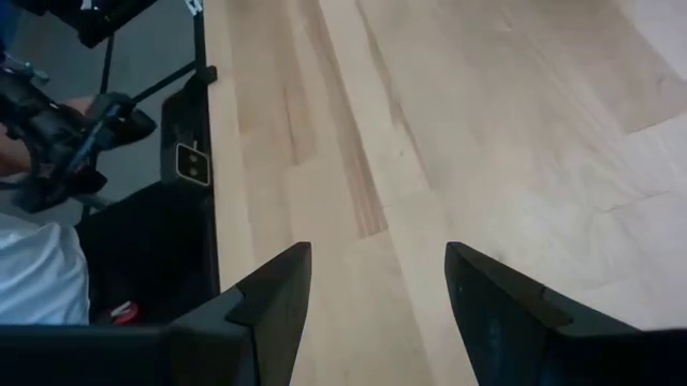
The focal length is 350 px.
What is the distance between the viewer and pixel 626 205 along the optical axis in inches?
9.11

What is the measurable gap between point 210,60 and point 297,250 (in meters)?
0.48

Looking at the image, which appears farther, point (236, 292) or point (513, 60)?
point (513, 60)

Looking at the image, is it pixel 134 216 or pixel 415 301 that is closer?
pixel 415 301

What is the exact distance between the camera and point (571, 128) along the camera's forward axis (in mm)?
262

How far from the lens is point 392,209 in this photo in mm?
301

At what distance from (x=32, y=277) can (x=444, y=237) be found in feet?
1.90

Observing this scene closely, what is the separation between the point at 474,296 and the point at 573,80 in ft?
0.87

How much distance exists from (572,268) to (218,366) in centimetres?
25.3

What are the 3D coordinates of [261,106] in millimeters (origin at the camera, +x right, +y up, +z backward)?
(-101, 107, -415)

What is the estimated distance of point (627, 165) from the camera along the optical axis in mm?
238

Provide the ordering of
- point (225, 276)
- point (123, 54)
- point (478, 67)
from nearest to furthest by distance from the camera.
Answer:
point (478, 67) → point (225, 276) → point (123, 54)

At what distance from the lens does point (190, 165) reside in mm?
386

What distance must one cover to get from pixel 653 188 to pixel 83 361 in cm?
30.2

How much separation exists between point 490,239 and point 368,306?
108 millimetres

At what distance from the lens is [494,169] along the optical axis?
0.905ft

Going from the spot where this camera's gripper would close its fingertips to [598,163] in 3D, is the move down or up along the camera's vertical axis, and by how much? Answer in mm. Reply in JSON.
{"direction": "up", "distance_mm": 42}

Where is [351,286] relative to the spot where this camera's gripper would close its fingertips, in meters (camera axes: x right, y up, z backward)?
(-0.006, -0.058, -0.185)

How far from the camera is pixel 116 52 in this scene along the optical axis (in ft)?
7.97

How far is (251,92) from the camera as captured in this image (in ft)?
1.41

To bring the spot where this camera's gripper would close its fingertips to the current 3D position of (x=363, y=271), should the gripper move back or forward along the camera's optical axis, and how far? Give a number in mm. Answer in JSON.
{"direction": "forward", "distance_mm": 184}

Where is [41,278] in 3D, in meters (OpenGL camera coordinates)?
(-0.446, -0.120, -0.503)

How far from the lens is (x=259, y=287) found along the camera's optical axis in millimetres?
73

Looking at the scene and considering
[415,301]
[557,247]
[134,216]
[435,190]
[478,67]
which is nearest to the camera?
[557,247]

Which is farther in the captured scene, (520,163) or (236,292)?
(520,163)

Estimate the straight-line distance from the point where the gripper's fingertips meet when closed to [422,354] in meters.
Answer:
0.18

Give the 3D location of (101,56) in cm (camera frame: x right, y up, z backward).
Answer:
(-181.2, 103.7, -254.5)
